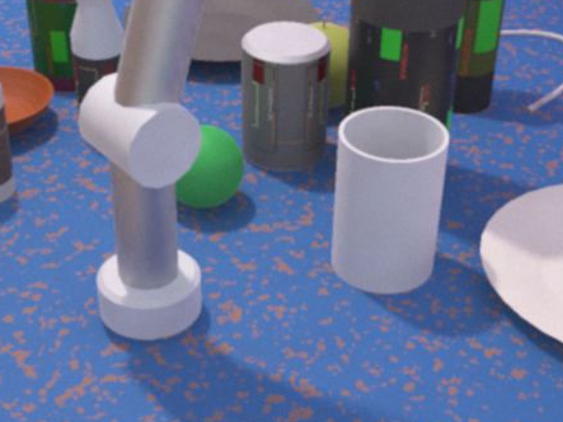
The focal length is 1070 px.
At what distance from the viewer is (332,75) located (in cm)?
96.4

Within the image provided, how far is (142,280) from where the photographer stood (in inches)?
28.39

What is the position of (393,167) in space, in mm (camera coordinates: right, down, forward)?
(76, -30, 722)

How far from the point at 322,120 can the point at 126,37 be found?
28.7 cm

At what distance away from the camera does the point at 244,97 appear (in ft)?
2.947

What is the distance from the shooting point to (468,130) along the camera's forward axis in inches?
38.79

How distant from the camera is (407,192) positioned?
0.734m

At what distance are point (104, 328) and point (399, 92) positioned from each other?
0.938 feet

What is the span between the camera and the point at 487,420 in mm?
679

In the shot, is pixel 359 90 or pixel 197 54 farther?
pixel 197 54

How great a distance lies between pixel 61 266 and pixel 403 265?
0.836ft

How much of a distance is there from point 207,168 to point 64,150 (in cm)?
17.6

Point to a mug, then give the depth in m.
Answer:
(388, 198), 0.737 m

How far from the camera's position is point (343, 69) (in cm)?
96.6

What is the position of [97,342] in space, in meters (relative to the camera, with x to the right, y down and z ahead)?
(-0.126, 0.090, 0.733)

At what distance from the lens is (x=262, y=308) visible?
767 millimetres
